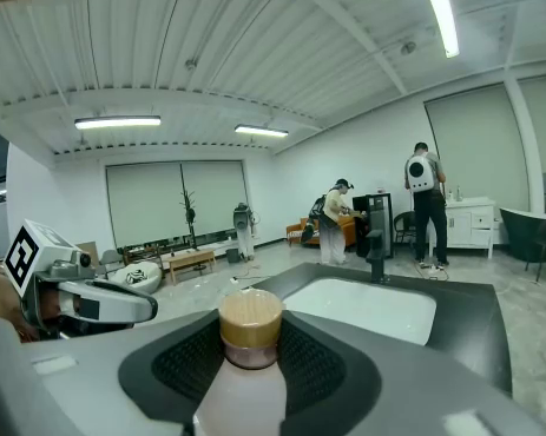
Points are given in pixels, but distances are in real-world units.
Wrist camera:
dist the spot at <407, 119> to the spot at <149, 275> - 5.15m
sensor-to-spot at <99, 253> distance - 2.62m
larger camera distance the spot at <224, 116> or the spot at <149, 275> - the spot at <224, 116>
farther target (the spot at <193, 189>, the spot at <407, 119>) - the spot at <193, 189>
